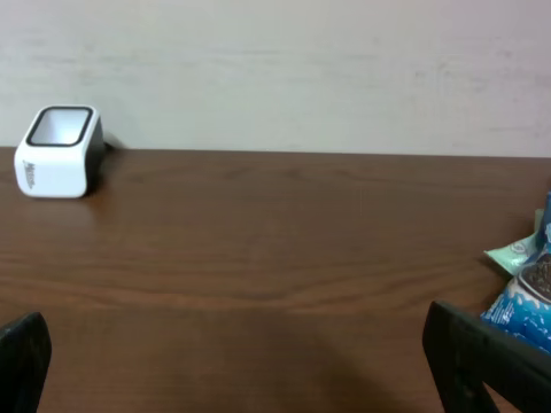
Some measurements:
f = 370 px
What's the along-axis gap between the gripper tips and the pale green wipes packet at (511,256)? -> Around 0.228 meters to go.
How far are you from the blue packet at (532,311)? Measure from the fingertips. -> That's about 0.303 meters.
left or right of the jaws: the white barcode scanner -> Left, as far as I can tell.
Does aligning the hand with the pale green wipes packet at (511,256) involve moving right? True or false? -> True
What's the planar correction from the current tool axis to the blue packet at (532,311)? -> The in-plane displacement from the gripper axis to the blue packet at (532,311) amounts to 0.232 meters to the right and 0.120 meters down.
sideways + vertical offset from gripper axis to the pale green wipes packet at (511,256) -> Go 0.266 meters to the right and 0.118 meters down.
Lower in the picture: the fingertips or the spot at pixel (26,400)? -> In the picture, the spot at pixel (26,400) appears lower than the fingertips.
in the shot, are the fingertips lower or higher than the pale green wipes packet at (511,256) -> The fingertips are lower in the shot.
